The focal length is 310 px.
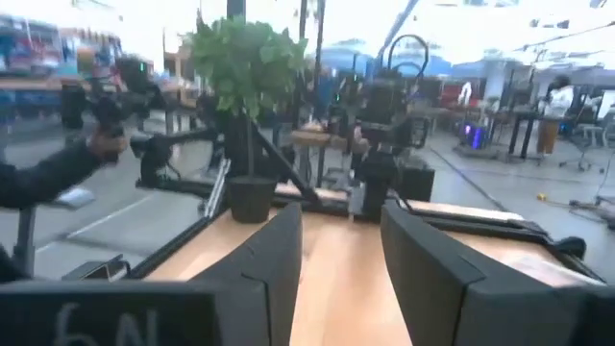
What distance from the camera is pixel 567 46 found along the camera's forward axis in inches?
171.26

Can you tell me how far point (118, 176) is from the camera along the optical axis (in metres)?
3.64

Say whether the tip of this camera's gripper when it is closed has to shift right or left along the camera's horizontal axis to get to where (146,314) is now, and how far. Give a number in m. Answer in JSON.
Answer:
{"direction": "left", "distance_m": 0.029}

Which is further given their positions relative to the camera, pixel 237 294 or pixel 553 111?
pixel 553 111

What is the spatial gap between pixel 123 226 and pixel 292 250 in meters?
2.75

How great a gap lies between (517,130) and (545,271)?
17.349ft

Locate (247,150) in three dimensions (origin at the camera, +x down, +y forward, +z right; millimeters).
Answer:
(-50, 746, -141)

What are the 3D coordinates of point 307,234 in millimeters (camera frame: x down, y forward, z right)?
(134, 665, 4)

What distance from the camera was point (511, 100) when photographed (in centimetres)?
471.0

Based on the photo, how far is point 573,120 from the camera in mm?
4602

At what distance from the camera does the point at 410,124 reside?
0.56 metres

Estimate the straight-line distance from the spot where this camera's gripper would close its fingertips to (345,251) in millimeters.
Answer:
515

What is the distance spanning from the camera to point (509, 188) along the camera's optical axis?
3.92 metres

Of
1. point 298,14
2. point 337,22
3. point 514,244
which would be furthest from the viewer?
point 337,22

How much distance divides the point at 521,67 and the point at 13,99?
645.2cm

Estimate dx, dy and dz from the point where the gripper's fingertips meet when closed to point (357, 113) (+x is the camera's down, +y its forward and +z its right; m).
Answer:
(-0.128, 0.486, 0.088)

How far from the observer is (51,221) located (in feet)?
7.90

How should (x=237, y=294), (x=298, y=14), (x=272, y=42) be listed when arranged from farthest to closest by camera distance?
1. (x=298, y=14)
2. (x=272, y=42)
3. (x=237, y=294)

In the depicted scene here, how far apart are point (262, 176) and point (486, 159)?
215.02 inches

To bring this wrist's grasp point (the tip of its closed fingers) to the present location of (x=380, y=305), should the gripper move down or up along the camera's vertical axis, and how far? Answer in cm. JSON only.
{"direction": "down", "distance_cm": 17.8}

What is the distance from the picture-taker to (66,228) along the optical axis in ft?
7.61

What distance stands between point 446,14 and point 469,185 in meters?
2.51

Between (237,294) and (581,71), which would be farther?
(581,71)

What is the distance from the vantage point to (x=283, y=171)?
30.25 inches

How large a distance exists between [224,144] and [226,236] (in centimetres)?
25.5

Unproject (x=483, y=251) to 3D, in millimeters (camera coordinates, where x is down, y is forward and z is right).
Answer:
(164, 631, 363)

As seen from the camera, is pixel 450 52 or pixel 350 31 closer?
pixel 350 31
